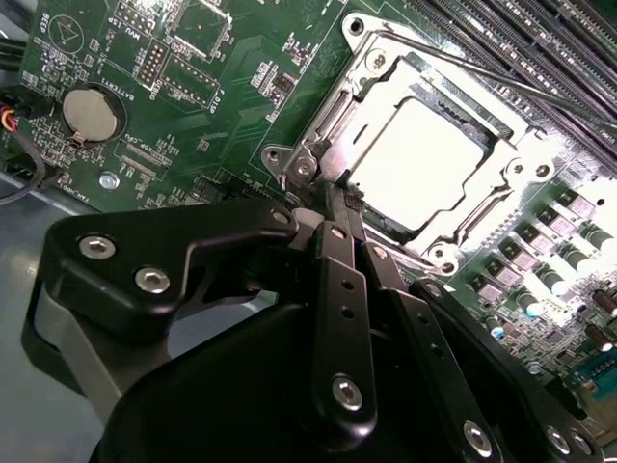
(1) Depth estimate for the coin battery located at <91, 114>, please.
Solution: Approximately 14.1 cm.
(2) Please verify whether the lens is less than 9.5 cm from the cpu cover located at <511, 170>. Return a boolean.
Solution: False
(3) What's the z-distance of the point at <185, 375> from the camera?
Solution: Approximately 6.4 cm.
(4) Estimate, in the real 3D scene, the distance from the cpu cover located at <511, 170> to the point at <232, 87>.
Solution: Approximately 11.2 cm.
(5) From the point at <337, 326>, how far is the thin locking lever rod located at <464, 68>?
Solution: Approximately 10.9 cm.
(6) How far back from the lens is the thin locking lever rod located at <464, 68>?
Solution: Approximately 13.6 cm.
(7) What's the difference between how far the point at <399, 82> is and how far the point at <473, 422> is from the camera?
Solution: Approximately 6.6 cm.
(8) distance camera the point at <337, 326>
Solution: Approximately 7.8 cm.
